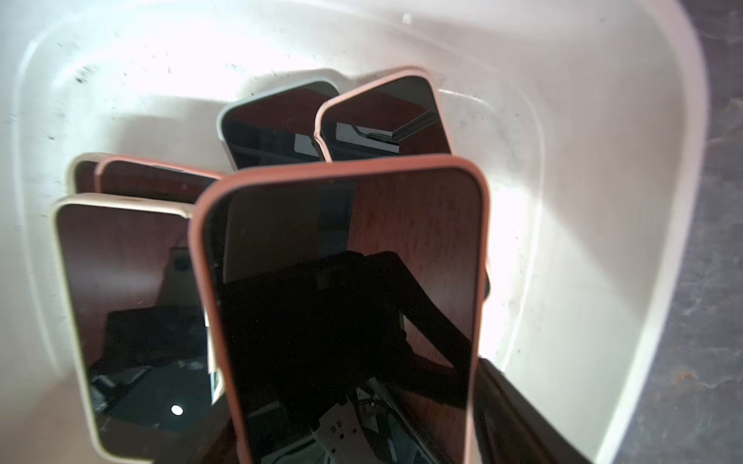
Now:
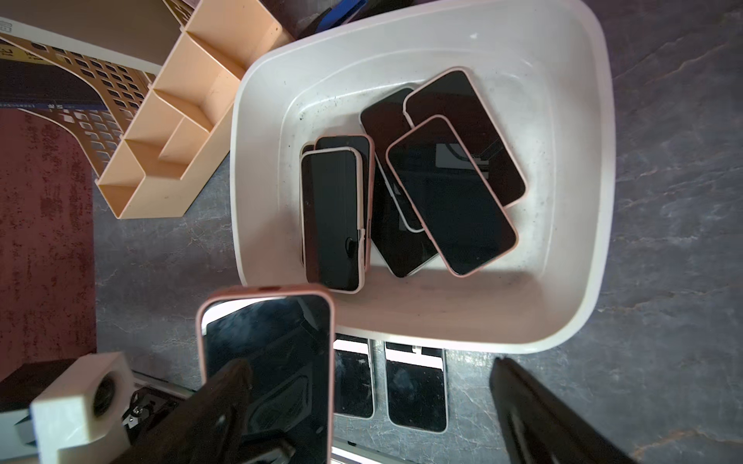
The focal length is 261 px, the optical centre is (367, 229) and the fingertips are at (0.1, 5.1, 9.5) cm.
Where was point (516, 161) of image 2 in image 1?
[487, 244]
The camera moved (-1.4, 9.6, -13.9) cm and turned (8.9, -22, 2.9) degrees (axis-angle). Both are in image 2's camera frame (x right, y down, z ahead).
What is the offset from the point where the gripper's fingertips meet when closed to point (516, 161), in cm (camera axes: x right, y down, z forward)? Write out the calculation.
Match in image 1: (487, 244)
Lens distortion: small
With the camera's turn undone = (487, 244) rotated by (-8.9, 22, -2.9) degrees = (652, 286)
Disparity in x = 652 - 516 = 136 px
Pixels from centre = 652 - 367 = 285 px
Depth = (focal length · move right - pixels from centre · move ahead) / disparity = (261 · (-1.4) - 285 · (-13.9)) / 136 = (-365.4 - (-3961.5)) / 136 = 3596.1 / 136 = 26.4 cm
Right of the camera ≈ 15.1 cm
Down from the camera ≈ -6.4 cm
Offset = (right, down, depth) - fingertips = (15.1, -6.4, 26.4) - (0.1, 5.1, 9.5) = (15.0, -11.5, 16.9) cm
Would closing now pinch that exact spot? no
